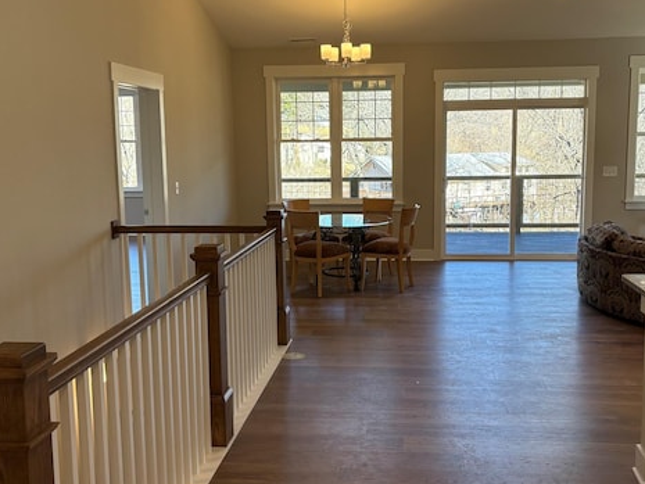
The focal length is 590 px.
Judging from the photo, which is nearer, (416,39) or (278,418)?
(278,418)

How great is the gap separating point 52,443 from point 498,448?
207 centimetres

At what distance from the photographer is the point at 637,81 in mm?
7017

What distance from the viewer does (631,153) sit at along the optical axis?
23.4 feet

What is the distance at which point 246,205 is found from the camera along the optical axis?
310 inches

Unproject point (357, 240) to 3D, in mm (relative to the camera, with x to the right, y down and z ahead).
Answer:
(363, -16, 6121)

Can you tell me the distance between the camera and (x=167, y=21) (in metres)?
5.43

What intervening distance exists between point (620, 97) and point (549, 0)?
175 cm

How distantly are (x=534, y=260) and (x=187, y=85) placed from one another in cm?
472

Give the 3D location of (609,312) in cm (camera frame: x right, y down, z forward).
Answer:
(243, 60, 493)

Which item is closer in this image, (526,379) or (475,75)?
(526,379)

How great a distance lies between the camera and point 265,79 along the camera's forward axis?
24.9 ft

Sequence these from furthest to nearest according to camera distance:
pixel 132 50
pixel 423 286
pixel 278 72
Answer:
pixel 278 72 > pixel 423 286 > pixel 132 50

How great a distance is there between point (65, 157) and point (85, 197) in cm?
34

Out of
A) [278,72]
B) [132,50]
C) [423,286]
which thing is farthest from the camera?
[278,72]

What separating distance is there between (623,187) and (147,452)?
269 inches

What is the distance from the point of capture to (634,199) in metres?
7.24

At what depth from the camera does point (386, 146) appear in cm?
758

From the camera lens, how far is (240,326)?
132 inches

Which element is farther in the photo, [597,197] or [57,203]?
[597,197]

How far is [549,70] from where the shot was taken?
710cm

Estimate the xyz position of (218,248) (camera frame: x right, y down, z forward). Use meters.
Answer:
(-0.49, 0.03, 2.79)

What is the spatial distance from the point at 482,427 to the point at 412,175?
4.85 metres
